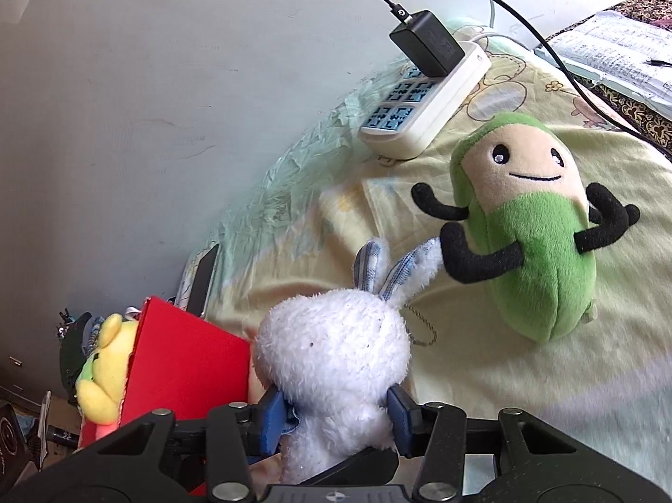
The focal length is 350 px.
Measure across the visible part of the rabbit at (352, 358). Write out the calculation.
Real size ~ 6.0 cm
Edge pixels: (256, 333), (407, 373)
Apparent size = sqrt((407 - 256)**2 + (373 - 333)**2) = 156 px
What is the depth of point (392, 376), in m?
0.12
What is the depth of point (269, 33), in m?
0.43
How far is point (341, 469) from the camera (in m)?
0.11
